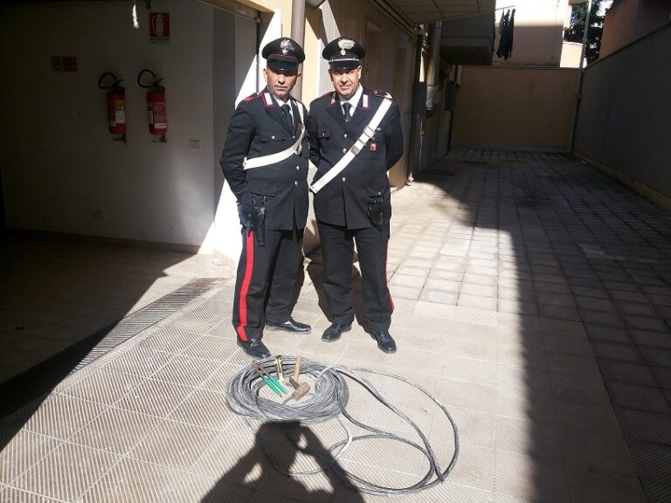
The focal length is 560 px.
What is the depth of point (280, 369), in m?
3.158
